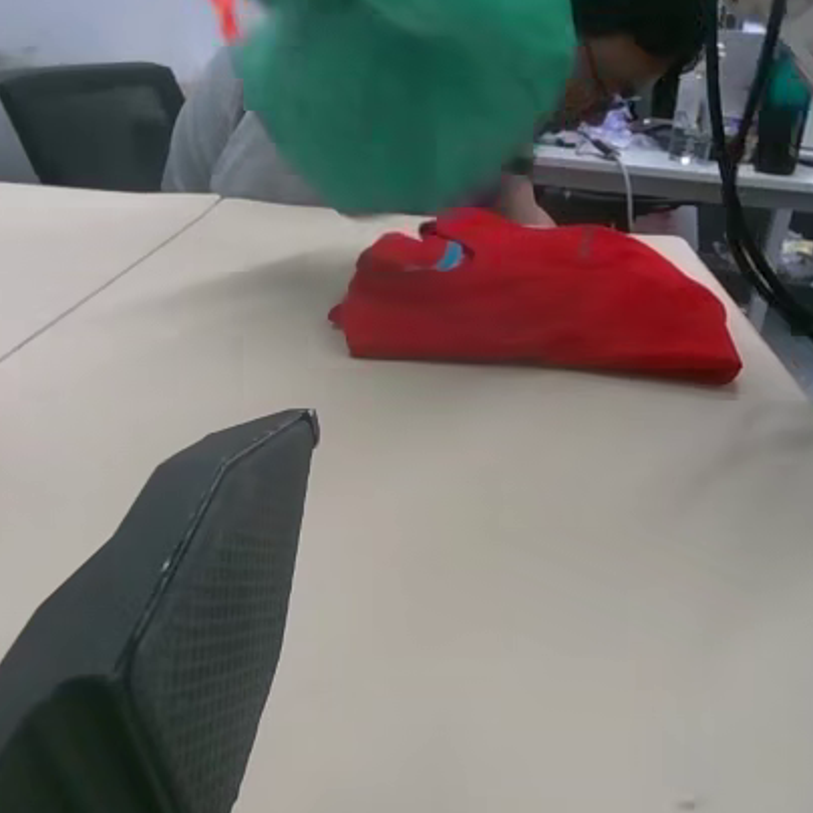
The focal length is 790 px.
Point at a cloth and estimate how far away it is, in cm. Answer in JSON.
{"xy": [636, 316], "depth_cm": 42.1}
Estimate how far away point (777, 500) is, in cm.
32.4
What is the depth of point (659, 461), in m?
0.345
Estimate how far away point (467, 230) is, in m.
0.523
